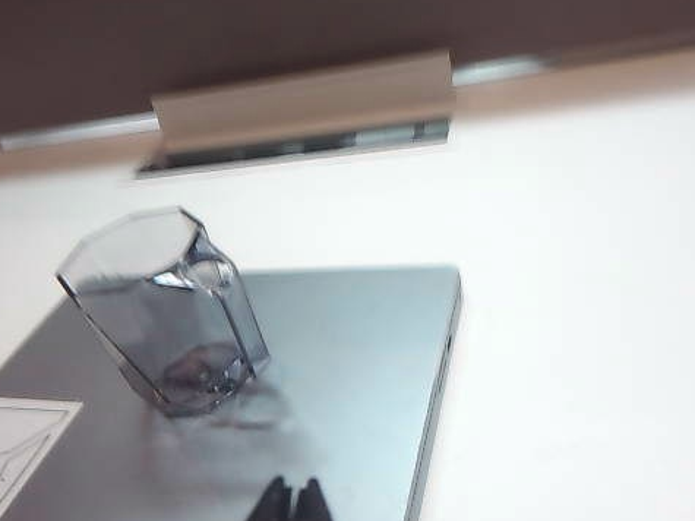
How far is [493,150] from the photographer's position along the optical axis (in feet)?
2.00

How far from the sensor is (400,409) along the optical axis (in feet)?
1.20

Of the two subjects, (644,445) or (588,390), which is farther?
(588,390)

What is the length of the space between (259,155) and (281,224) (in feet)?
0.53

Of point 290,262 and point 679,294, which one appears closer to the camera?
point 679,294

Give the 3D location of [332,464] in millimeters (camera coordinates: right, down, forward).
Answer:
(-7, 105, 346)

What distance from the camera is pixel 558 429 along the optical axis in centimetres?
35.0

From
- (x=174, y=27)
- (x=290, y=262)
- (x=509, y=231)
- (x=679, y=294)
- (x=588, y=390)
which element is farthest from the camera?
(x=174, y=27)

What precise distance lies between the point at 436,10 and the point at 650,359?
0.45 m

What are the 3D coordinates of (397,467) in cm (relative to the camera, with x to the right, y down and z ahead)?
(2.5, 10.3, 33.5)

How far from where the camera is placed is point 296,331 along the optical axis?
0.44m

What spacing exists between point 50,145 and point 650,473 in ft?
2.87

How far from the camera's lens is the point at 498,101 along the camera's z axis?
0.69m

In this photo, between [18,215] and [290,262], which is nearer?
[290,262]

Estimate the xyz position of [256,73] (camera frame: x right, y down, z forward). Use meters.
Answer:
(-0.107, -0.220, 0.784)

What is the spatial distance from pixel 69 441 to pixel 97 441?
0.02 metres

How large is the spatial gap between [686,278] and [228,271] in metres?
0.28

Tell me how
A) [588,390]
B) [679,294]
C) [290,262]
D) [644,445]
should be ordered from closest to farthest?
[644,445] → [588,390] → [679,294] → [290,262]

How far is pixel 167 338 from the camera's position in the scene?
362mm

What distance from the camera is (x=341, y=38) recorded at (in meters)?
0.73

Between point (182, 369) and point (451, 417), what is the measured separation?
15.6 centimetres

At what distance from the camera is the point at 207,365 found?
0.39 m

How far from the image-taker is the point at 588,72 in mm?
693
